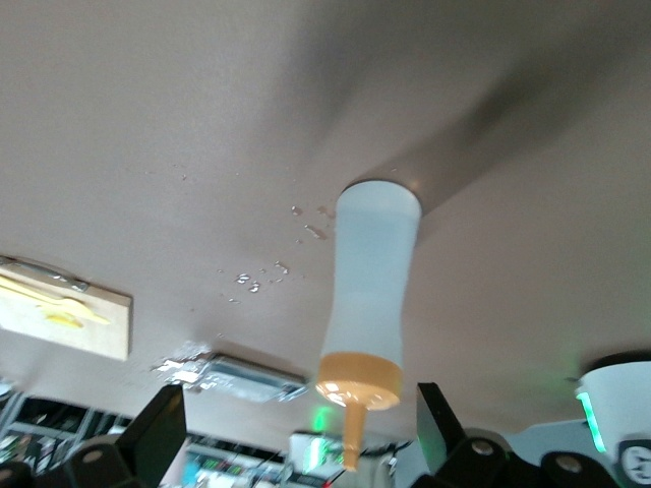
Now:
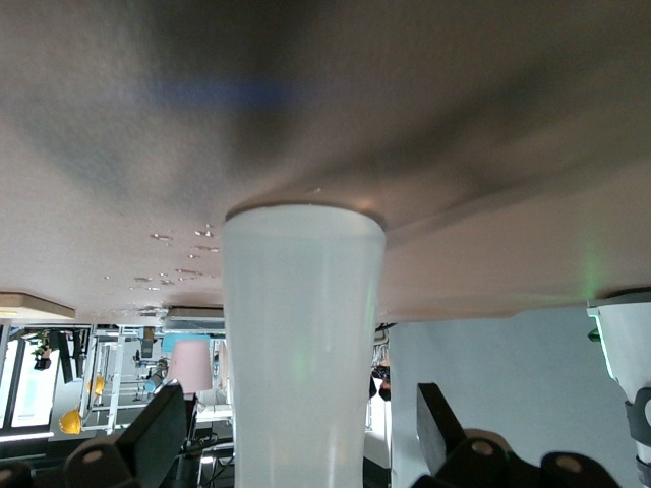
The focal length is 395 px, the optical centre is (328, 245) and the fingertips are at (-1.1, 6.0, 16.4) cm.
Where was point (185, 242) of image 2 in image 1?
[304, 220]
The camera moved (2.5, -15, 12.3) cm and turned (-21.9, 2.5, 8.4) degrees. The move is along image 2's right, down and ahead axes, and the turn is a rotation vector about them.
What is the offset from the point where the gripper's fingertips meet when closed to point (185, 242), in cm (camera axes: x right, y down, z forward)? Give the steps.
Match in image 1: (304, 220)
Lens distortion: small
Without the rotation = (304, 220) rotated by (21.9, -2.5, -8.4) degrees = (267, 62)
Parallax in y = 62 - 242 = -180 px
Pixels from centre = 62 - 245 = -183 px
Depth = (focal length × move down - pixels from centre × move ahead) / parallax = (395 × (-15) - (-183) × 12.3) / (-180) = (-5925 - (-2250.9)) / (-180) = -3674.1 / (-180) = 20.4 cm
Right of the camera = (x - centre x) × depth / focal length = (185 - 328) × 20.4 / 395 = -7.4 cm
Down from the camera = (y - centre y) × depth / focal length = (242 - 245) × 20.4 / 395 = -0.2 cm
Offset = (right, down, depth) - fingertips = (-7.4, -0.2, 20.4) - (-1.1, 6.0, 16.4) = (-6.3, -6.2, 4.0) cm
Between the fingers? no
